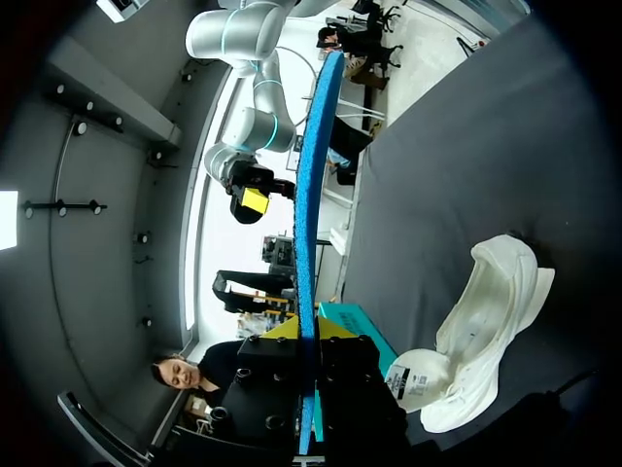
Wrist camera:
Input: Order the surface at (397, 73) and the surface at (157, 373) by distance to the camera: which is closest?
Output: the surface at (157, 373)
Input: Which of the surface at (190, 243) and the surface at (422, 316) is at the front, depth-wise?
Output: the surface at (422, 316)
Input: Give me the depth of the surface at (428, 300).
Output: 0.338 meters
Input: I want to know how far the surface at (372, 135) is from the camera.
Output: 2.892 meters
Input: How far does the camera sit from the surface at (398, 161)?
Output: 0.535 meters
